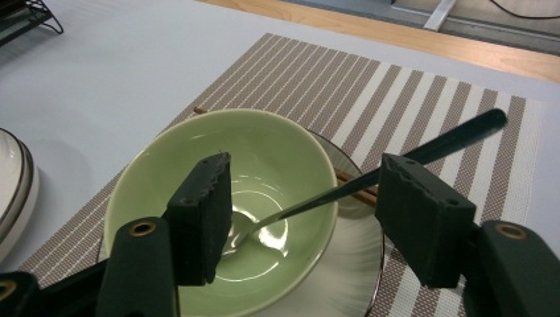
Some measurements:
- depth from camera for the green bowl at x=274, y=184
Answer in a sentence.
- That's 20 centimeters.
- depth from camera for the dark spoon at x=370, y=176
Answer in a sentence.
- That's 11 centimeters.
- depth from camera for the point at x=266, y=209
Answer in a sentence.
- That's 20 centimeters.
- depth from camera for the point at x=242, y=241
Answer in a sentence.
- That's 20 centimeters.
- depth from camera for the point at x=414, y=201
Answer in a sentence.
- That's 8 centimeters.
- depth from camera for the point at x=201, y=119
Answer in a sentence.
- That's 19 centimeters.
